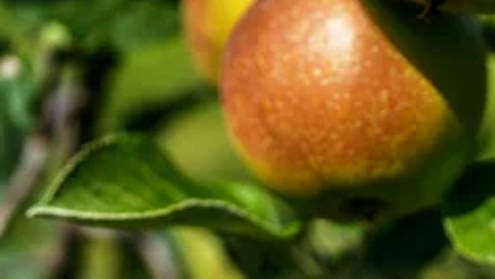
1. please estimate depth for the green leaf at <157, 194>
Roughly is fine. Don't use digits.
four hundred fifty-two millimetres
